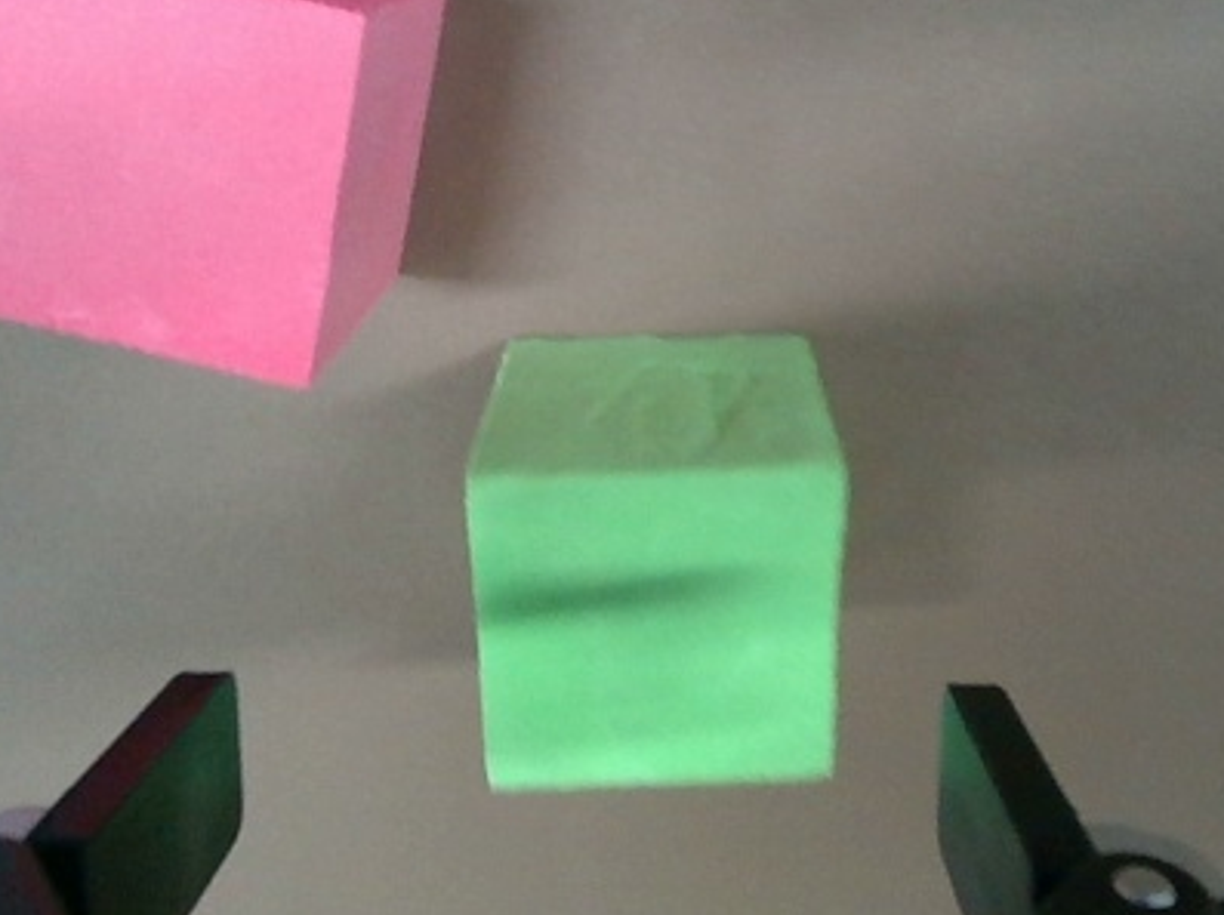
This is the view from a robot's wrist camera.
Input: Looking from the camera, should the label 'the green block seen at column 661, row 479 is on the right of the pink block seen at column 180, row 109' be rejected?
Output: No
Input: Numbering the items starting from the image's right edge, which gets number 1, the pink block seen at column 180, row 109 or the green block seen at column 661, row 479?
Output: The green block
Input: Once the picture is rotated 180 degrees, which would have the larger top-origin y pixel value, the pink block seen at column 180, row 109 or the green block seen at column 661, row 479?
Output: The pink block
